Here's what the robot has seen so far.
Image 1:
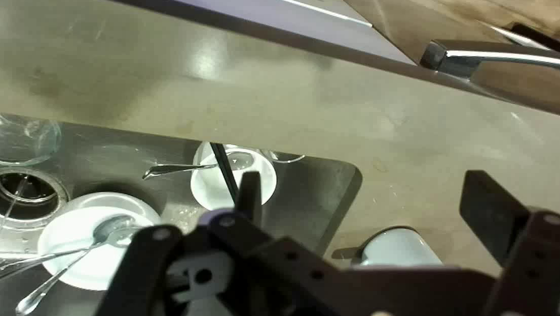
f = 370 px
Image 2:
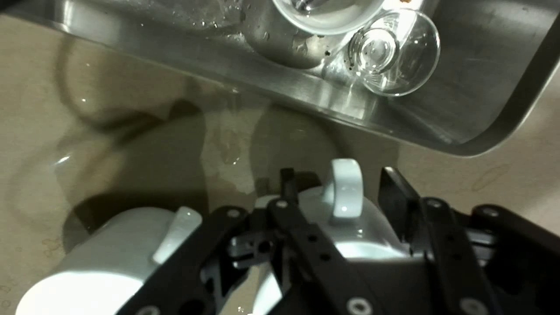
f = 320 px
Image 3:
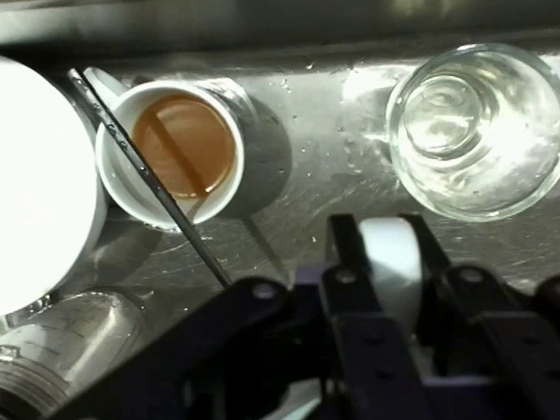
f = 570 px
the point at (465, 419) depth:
8.8 cm
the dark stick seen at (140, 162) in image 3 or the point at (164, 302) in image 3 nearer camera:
the dark stick seen at (140, 162) in image 3
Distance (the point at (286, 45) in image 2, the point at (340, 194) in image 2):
25.1 cm
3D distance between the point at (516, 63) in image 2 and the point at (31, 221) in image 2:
34.1 cm
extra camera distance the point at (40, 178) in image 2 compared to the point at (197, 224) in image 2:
4.5 cm
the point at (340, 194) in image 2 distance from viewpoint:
14.5 cm
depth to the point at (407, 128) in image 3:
37.9 cm
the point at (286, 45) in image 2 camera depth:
35.2 cm
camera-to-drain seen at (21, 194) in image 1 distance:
55.2 cm
